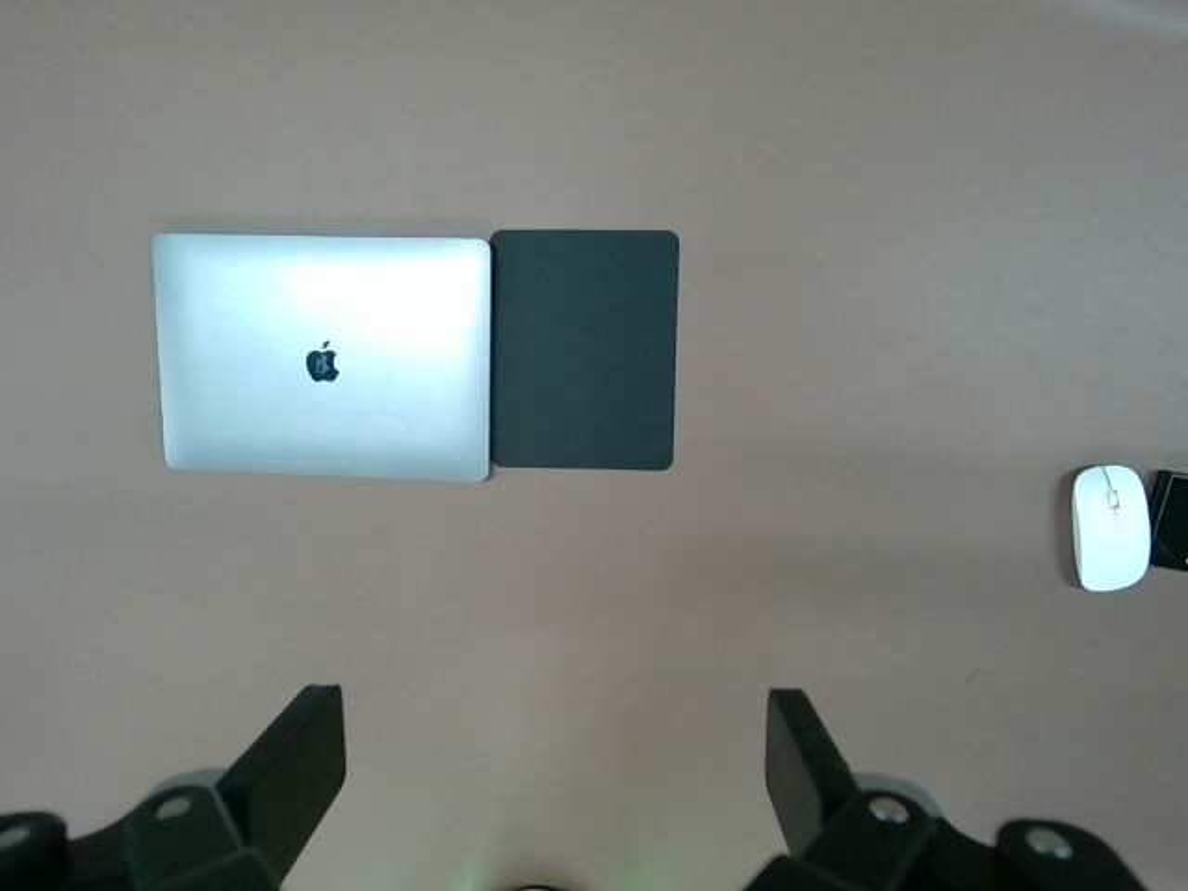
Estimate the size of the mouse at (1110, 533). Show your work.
Physical size ≈ 11.0 cm
Edge pixels: (1110, 466), (1110, 591)
Apparent size = 591 - 466 = 125 px
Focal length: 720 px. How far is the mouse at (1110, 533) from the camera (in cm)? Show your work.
Distance from the camera = focal length · physical size / apparent size = 720 · 11.0 / 125 = 63.4 cm
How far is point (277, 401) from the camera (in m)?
0.64
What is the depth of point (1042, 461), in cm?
62.8
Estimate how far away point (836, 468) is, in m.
0.64
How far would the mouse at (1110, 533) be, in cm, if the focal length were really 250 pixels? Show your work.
Distance from the camera = focal length · physical size / apparent size = 250 · 11.0 / 125 = 22.0 cm
